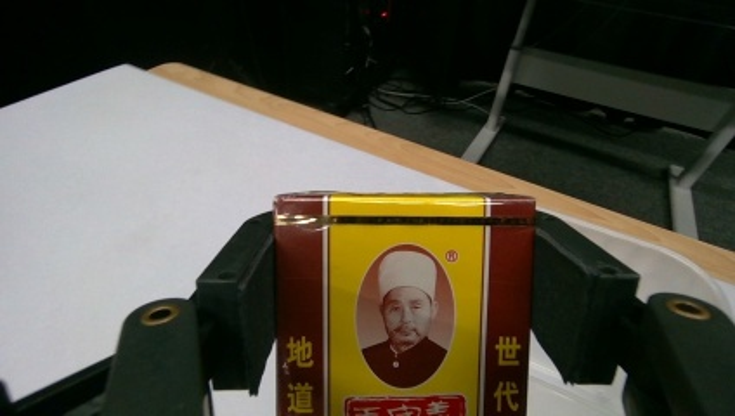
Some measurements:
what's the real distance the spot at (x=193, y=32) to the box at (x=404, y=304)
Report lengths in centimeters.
137.4cm
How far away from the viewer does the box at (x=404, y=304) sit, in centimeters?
7.3cm
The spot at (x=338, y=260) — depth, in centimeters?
7.3cm
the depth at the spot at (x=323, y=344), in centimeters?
7.3cm
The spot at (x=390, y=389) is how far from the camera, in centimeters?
7.4cm
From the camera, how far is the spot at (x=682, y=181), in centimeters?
142.9cm
